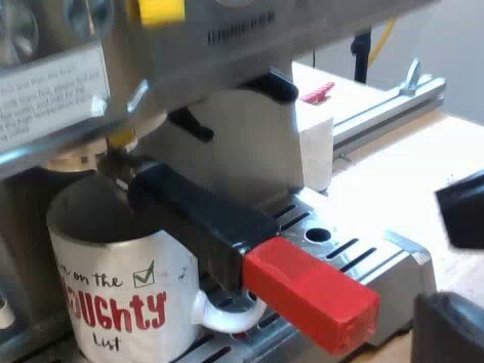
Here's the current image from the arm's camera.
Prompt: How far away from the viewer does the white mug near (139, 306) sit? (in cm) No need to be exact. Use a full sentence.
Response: The estimated depth of the white mug near (139, 306) from the camera is 33cm.

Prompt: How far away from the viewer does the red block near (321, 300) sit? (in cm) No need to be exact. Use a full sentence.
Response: The estimated depth of the red block near (321, 300) from the camera is 20cm.

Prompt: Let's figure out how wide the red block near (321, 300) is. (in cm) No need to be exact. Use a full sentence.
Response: The physical width of the red block near (321, 300) comes out to 2cm.

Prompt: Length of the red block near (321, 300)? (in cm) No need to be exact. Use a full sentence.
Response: The true length of the red block near (321, 300), not its pixel size, is 5cm.

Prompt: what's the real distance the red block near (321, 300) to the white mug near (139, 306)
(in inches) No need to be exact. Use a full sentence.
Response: The estimated distance from the white mug near (139, 306) to the red block near (321, 300) is 6in.

